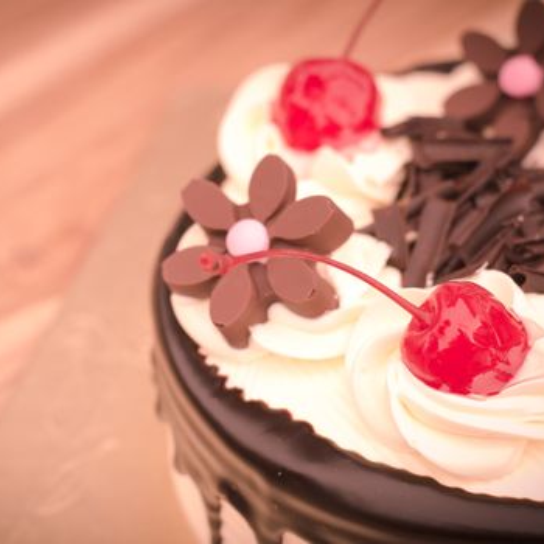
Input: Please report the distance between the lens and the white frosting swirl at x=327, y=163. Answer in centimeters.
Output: The depth is 23.9cm.
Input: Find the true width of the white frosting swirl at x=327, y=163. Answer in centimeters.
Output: 4.7cm or so.
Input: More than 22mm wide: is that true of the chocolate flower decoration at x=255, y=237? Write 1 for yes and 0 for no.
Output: 1
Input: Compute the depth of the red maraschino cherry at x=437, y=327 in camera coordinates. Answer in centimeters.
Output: It's 20.2cm away.
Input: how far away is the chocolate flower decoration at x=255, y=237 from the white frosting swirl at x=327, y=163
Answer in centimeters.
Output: ~2.9cm
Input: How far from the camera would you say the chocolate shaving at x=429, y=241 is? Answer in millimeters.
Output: About 228mm from the camera.
